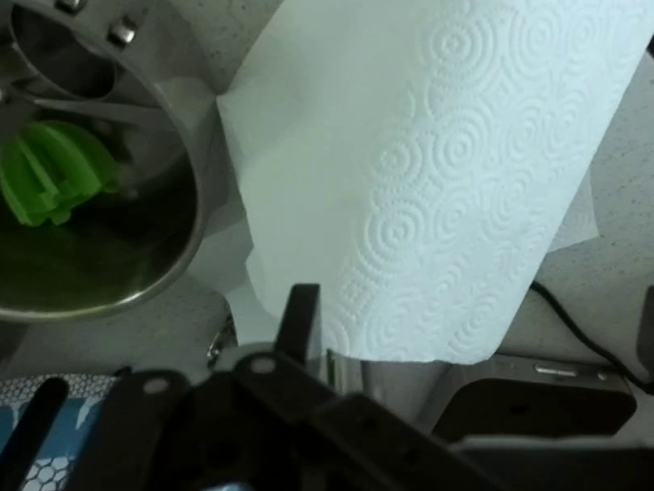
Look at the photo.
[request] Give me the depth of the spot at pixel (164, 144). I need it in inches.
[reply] 14.4
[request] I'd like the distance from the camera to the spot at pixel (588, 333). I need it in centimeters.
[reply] 50.0
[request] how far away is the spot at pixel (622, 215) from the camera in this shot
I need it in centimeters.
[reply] 41.9
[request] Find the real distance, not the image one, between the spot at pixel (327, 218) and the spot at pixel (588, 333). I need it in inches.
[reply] 13.6
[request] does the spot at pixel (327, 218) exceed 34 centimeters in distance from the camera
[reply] nope
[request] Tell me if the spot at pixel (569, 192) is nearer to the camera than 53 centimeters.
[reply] yep
